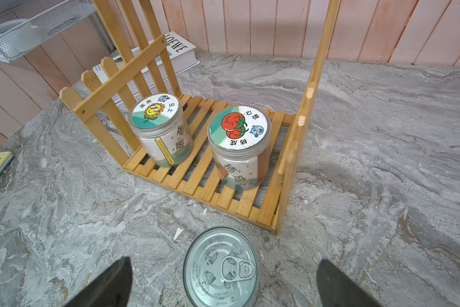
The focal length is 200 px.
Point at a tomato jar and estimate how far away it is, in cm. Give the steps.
Pixel: (239, 128)
Endpoints: (211, 147), (269, 147)
Size in the image = 269 - 211 = 58 px
True size ≈ 7.4 cm
Depth = focal length · true size / size in the image = 200 · 7.4 / 58 = 25.5 cm
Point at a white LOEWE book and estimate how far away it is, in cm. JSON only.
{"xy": [180, 48], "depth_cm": 56.3}
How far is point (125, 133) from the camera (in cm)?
35.1
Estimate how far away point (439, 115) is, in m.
0.349
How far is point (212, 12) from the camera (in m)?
0.576
